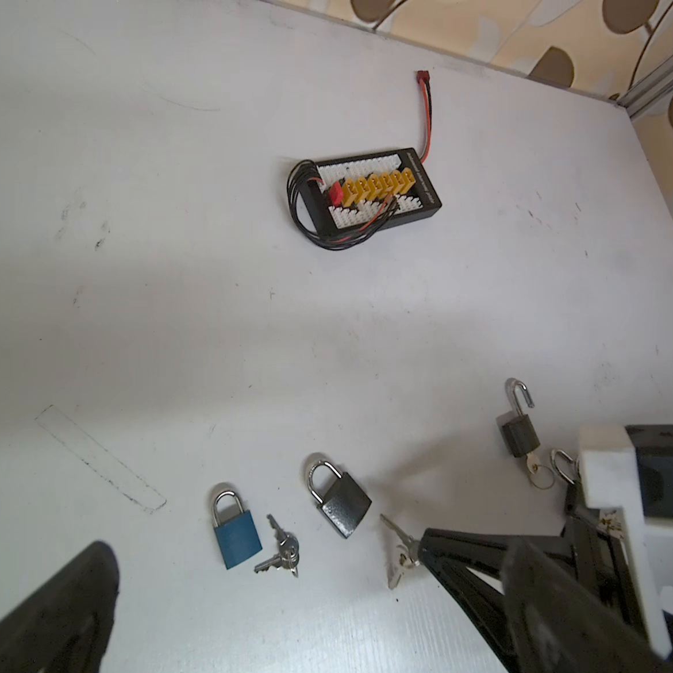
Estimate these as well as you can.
In a mirrored copy of this image, which would be further right, the black padlock at column 345, row 504 or the blue padlock at column 238, row 539?
=> The blue padlock.
Which side of the black padlock at column 345, row 504, right or left, should a spoon go if it must sit between the black padlock at column 345, row 504 and the blue padlock at column 238, row 539 in the picture?
=> Left.
